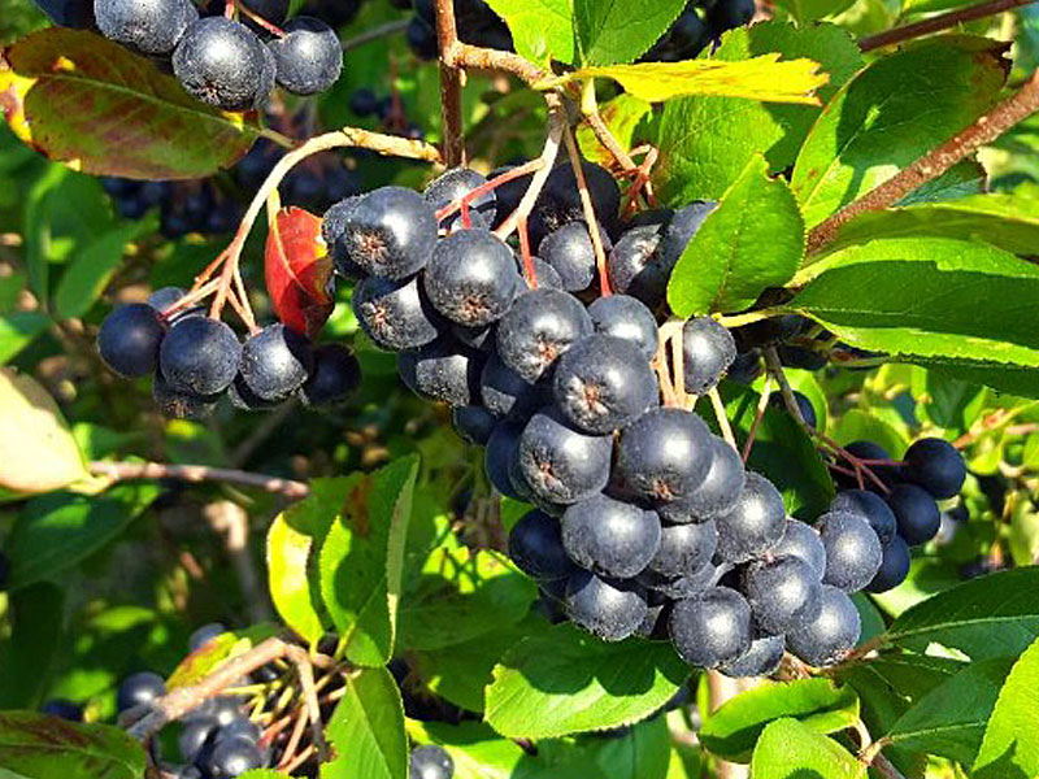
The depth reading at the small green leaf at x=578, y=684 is 23 centimeters.
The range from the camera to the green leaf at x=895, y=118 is 21 centimeters.
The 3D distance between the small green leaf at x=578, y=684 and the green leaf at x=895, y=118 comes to 8 centimeters.
